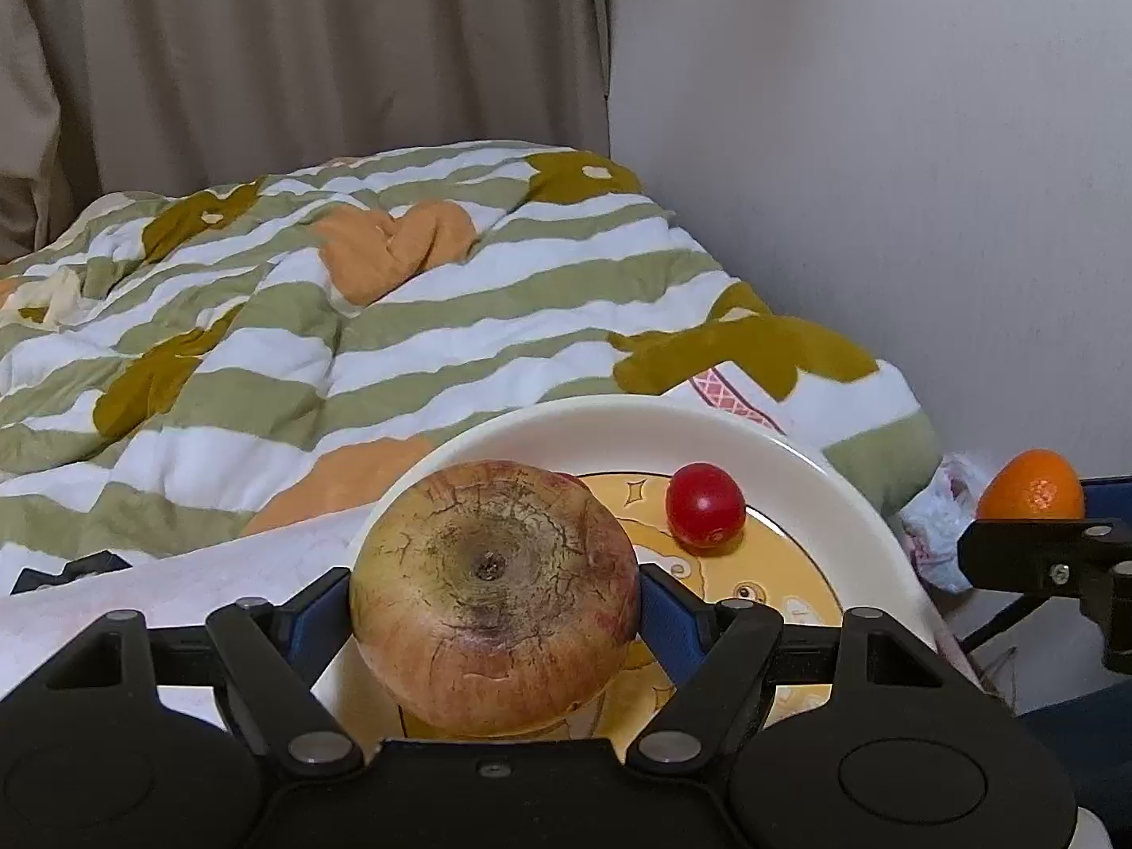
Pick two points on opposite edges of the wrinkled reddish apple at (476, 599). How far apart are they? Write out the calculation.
Actual span ~ 6.5 cm
Opposite edges: (351, 611), (638, 585)
Span in pixels = sqrt((638 - 351)**2 + (611 - 585)**2) = 288 px
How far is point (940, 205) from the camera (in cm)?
47.4
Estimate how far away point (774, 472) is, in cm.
21.5
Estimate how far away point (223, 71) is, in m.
0.923
